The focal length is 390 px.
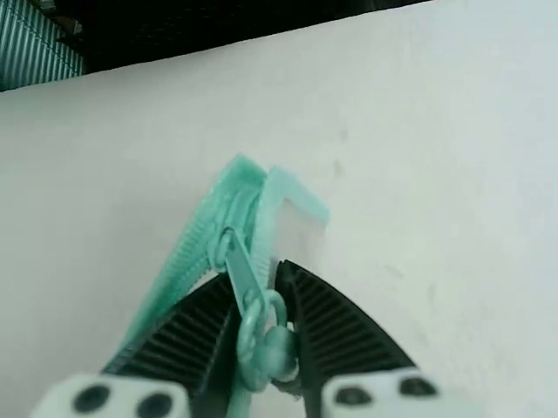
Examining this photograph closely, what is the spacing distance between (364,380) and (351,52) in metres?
0.37

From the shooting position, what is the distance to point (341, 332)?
0.316 feet

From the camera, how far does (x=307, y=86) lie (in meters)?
0.39

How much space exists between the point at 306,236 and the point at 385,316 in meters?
0.09

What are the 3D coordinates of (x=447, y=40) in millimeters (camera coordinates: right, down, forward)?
(152, -162, 378)

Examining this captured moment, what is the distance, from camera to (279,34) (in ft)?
1.35

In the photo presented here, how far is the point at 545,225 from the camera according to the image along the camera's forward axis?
0.31m

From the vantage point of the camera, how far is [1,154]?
0.43 metres

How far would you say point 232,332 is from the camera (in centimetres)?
10.6

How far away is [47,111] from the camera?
0.43m

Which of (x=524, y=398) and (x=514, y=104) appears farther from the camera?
(x=514, y=104)

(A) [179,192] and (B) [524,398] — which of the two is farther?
(A) [179,192]

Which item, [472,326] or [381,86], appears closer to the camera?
[472,326]

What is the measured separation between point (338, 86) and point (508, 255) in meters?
0.21

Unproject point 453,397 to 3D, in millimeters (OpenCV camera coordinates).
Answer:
(32, 36, 76)

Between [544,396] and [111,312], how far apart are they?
34.9 cm

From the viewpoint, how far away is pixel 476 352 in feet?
0.96
